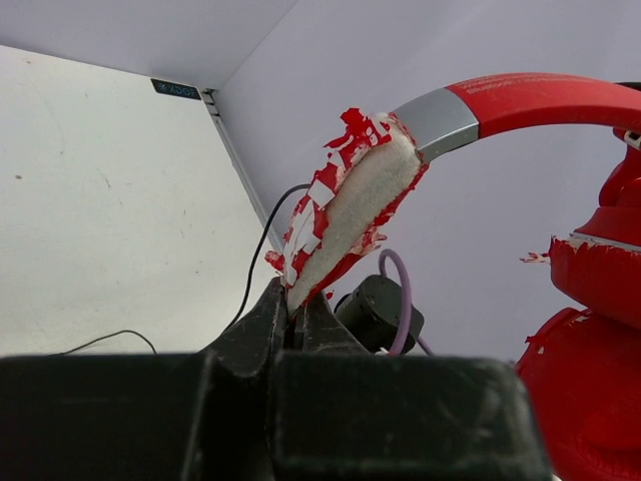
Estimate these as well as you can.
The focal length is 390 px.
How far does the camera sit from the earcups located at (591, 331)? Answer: 14.8 cm
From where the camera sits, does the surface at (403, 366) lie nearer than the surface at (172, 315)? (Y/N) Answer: Y
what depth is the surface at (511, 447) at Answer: 3.0 cm
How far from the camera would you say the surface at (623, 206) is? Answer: 12.5 cm
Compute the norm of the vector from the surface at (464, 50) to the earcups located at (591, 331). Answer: 58.0 cm
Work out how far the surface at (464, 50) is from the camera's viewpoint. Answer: 60.5 cm
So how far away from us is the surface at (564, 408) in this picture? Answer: 15.4 cm
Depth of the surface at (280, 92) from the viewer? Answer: 80.4 cm
